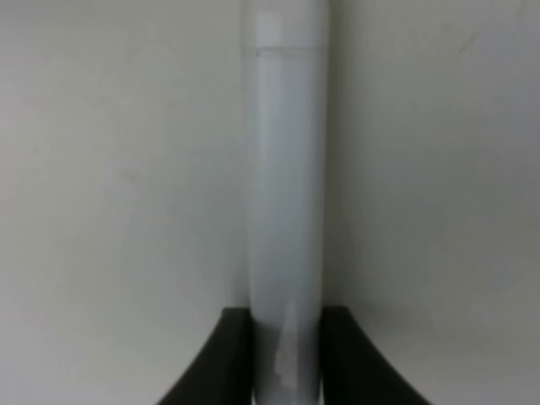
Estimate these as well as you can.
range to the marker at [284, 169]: 0.100 metres
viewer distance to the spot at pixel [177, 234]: 0.125 metres
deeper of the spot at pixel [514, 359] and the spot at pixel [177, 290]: the spot at pixel [177, 290]
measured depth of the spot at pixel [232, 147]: 0.117 metres
